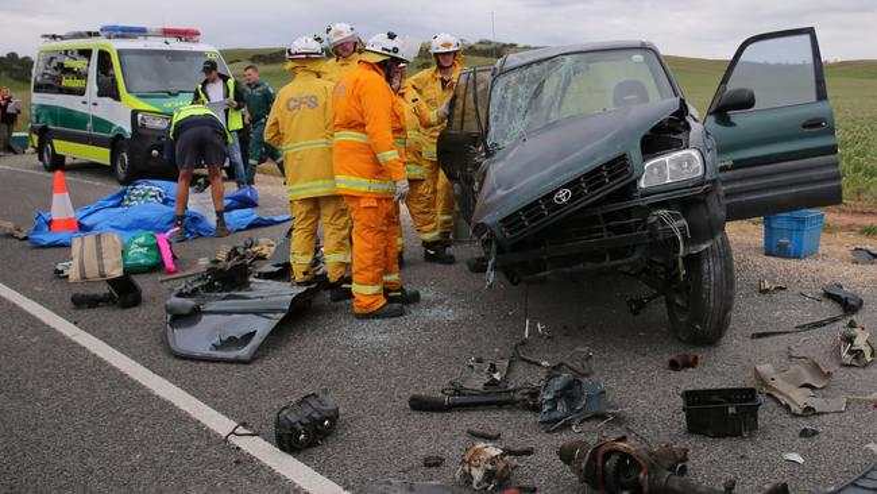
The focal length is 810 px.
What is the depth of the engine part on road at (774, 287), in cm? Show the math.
Endpoints: (758, 288), (787, 288)
Physical size ≈ 22.2 cm
Size in pixels = 787 − 758 = 29 px
Depth = focal length × physical size / size in pixels = 810 × 22.2 / 29 = 620.1 cm
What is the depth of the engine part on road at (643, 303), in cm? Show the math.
Endpoints: (627, 307), (661, 296)
Physical size ≈ 21.5 cm
Size in pixels = √((661 − 627)² + (307 − 296)²) = 36 px
Depth = focal length × physical size / size in pixels = 810 × 21.5 / 36 = 483.8 cm
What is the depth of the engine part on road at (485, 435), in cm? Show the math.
Endpoints: (466, 432), (500, 437)
Physical size ≈ 16.4 cm
Size in pixels = √((500 − 466)² + (437 − 432)²) = 34 px
Depth = focal length × physical size / size in pixels = 810 × 16.4 / 34 = 390.7 cm
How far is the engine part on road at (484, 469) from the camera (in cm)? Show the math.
Endpoints: (457, 469), (513, 469)
Physical size ≈ 23.5 cm
Size in pixels = 513 − 457 = 56 px
Depth = focal length × physical size / size in pixels = 810 × 23.5 / 56 = 339.9 cm
